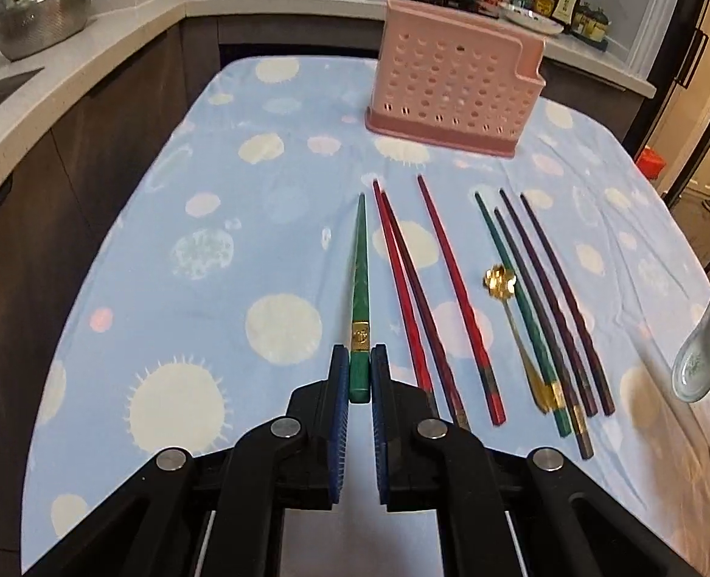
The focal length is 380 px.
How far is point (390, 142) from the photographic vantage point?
382mm

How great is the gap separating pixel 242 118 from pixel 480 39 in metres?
0.271

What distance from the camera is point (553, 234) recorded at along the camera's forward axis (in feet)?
1.090

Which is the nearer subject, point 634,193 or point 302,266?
point 302,266

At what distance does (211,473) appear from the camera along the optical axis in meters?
0.067

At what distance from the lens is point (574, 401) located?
0.225 m

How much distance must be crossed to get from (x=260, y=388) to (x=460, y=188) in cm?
26.3

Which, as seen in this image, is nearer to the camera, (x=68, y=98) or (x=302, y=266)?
(x=302, y=266)

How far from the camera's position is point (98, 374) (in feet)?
0.647

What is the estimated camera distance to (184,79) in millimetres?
760

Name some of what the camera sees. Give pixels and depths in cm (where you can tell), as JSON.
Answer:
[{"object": "desk", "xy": [213, 204], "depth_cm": 29.5}, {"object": "rack", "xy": [456, 88], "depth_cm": 34.0}, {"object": "green chopstick", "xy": [360, 289]}]

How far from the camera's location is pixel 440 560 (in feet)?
0.535

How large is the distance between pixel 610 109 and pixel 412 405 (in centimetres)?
119.7

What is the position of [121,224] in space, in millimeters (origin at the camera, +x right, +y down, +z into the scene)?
(-198, -51, 271)

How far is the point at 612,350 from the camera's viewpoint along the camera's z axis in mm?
258

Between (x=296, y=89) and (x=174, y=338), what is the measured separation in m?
0.360

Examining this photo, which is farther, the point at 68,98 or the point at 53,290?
the point at 53,290

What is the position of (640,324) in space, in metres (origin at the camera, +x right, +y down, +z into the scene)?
(0.269, 0.040, 0.278)
